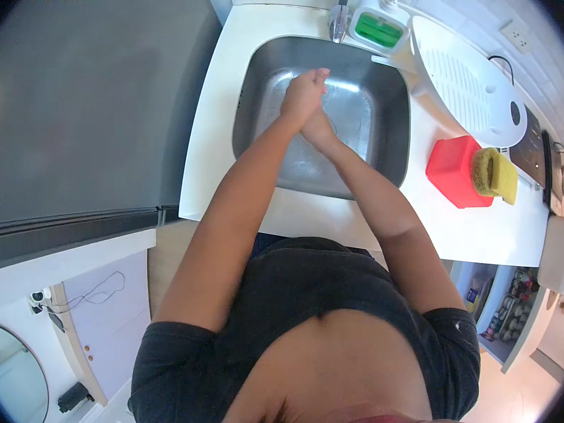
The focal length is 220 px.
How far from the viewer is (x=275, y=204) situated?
1.426 ft

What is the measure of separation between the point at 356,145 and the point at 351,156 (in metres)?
0.306

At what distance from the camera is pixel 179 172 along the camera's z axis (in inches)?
16.57

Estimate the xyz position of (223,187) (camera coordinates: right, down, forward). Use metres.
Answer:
(-0.078, -0.031, 0.281)

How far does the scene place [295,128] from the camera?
32.5 cm

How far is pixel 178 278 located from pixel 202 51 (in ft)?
1.643

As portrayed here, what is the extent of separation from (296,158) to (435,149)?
39.2cm

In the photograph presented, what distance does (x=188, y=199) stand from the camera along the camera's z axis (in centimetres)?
42.4

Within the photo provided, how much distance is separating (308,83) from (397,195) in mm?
233

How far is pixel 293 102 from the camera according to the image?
32.0 centimetres

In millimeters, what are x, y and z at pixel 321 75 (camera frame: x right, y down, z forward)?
(69, -233, 315)

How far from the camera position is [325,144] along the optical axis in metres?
0.356

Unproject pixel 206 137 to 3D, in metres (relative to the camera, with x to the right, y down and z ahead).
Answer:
(-0.155, -0.155, 0.413)

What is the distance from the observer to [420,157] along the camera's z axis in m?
0.396

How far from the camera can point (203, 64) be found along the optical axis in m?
0.397

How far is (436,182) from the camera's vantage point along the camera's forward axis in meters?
0.393

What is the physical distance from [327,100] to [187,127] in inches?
16.75
